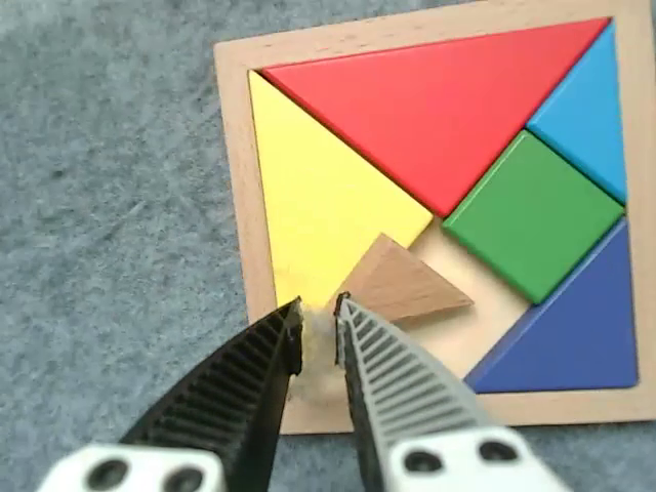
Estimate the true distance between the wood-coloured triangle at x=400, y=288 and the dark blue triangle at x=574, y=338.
50 mm.
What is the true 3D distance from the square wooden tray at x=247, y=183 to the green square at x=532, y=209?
82 mm.
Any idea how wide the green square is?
35 mm.
